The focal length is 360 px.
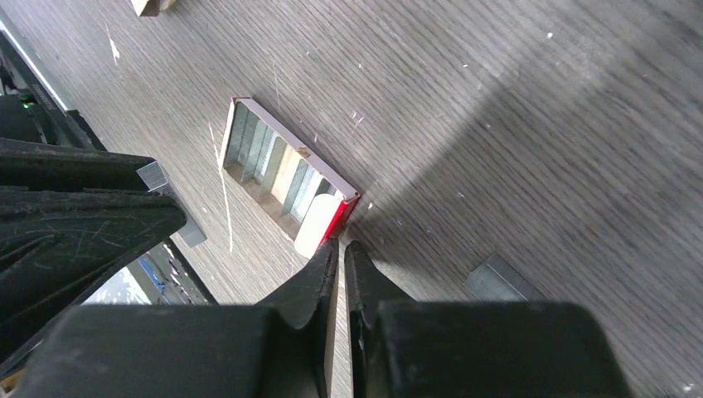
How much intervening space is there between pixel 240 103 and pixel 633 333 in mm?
156

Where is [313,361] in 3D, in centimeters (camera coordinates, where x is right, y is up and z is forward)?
(-0.6, -3.0, 6.9)

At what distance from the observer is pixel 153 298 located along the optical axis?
1.101ft

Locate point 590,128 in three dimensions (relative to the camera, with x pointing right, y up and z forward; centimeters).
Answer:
(6.0, 1.8, 8.7)

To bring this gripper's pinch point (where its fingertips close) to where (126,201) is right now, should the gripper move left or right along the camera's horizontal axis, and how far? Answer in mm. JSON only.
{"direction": "left", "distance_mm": 64}

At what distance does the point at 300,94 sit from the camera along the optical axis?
0.460 feet

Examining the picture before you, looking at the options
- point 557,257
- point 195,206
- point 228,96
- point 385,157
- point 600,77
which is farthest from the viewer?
point 195,206

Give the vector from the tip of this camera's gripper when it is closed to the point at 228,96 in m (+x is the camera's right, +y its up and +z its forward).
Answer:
(-0.053, 0.068, 0.018)

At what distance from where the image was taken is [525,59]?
0.295 feet

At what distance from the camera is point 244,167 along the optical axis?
16.7cm

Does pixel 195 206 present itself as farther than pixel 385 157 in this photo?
Yes

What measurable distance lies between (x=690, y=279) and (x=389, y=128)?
0.09 metres

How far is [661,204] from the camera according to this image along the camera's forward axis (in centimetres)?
8.4

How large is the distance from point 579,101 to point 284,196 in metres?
0.12

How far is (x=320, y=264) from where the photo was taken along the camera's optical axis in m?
0.11

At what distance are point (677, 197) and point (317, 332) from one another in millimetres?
88

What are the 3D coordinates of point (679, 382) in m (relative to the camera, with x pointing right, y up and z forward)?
(0.089, -0.048, 0.095)

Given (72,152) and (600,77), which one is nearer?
(600,77)

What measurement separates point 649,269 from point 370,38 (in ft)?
0.33

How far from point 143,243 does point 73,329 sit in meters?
0.10

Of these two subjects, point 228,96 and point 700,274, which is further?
point 228,96

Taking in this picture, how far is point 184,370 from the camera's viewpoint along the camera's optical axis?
0.099 ft

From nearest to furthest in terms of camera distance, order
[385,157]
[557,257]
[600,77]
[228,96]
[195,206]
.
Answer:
[600,77]
[557,257]
[385,157]
[228,96]
[195,206]

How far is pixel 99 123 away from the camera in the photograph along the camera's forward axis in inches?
10.85

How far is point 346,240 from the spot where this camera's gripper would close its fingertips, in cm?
0.5

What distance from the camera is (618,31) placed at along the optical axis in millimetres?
77

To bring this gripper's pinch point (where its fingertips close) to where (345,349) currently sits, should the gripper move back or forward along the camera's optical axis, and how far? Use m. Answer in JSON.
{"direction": "forward", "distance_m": 0.035}
